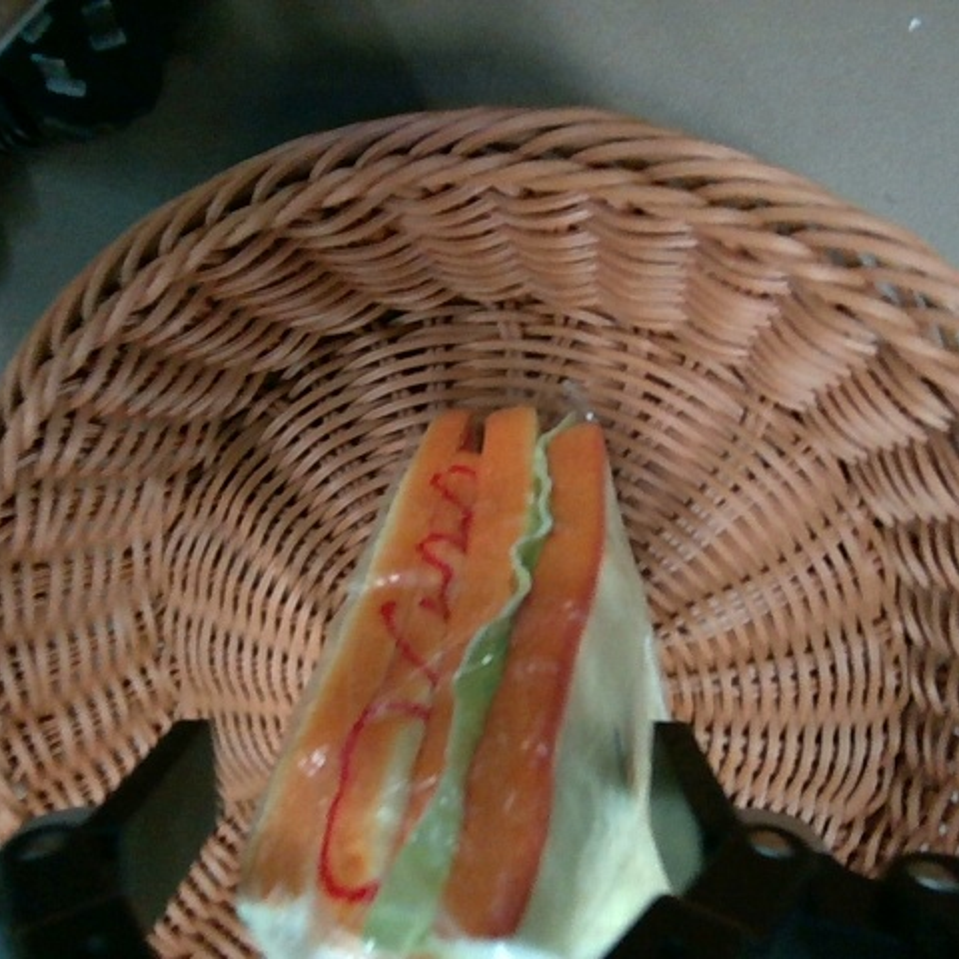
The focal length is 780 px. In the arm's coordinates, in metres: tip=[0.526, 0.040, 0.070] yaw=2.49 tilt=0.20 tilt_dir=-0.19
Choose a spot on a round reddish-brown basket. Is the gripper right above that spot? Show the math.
Round reddish-brown basket: at (876, 508)
Where the gripper would land: (498, 603)
Offset right in the picture ≈ 0.097 m
Offset up in the picture ≈ 0.039 m
Picture right, in the arm's axes = (cos(yaw), sin(yaw)) = (cos(2.49), sin(2.49)) = (-0.795, 0.606)
Picture up, in the arm's axes = (-sin(yaw), cos(yaw)) = (-0.606, -0.795)
Move = offset right × picture right + offset up × picture up = 0.097 × (-0.795, 0.606) + 0.039 × (-0.606, -0.795) = (-0.101, 0.028) m
New position = tip + move = (0.526, 0.040) + (-0.101, 0.028) = (0.425, 0.068) m
Length of the move = √((-0.101)² + 0.028²) = 0.105 m
Lined up (within 0.02 m)? 0.105 ≥ 0.02, so no
